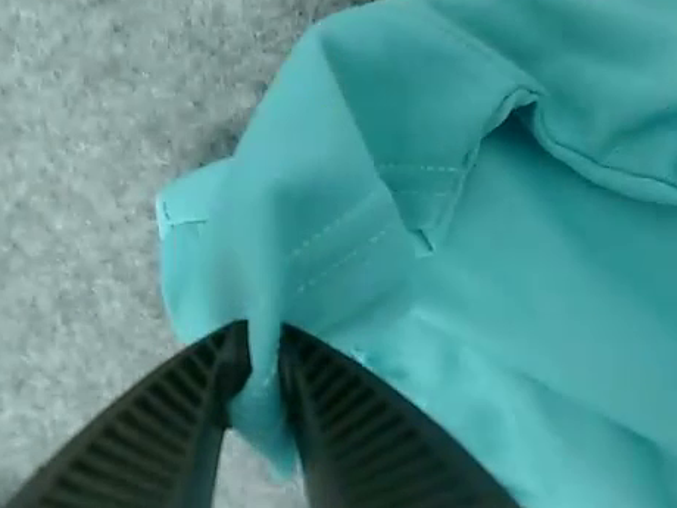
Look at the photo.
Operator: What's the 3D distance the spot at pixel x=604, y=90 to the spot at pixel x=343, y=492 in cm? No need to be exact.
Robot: 11
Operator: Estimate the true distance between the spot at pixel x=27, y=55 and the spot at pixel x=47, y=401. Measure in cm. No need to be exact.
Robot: 11
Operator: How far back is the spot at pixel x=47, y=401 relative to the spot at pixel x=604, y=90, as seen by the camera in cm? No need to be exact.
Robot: 7
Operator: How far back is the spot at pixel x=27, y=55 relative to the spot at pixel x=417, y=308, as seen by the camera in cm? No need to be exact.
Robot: 3
